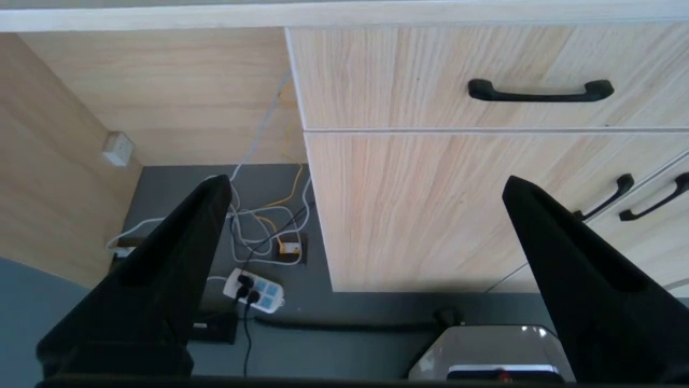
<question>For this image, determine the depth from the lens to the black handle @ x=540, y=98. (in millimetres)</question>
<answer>Close to 318 mm.</answer>
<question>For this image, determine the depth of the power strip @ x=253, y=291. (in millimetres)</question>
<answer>Close to 1009 mm.</answer>
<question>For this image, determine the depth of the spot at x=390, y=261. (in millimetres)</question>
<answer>Close to 764 mm.</answer>
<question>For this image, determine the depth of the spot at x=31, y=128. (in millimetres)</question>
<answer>Close to 822 mm.</answer>
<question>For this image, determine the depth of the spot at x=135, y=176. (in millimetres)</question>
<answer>Close to 1164 mm.</answer>
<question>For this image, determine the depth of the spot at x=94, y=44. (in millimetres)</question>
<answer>Close to 806 mm.</answer>
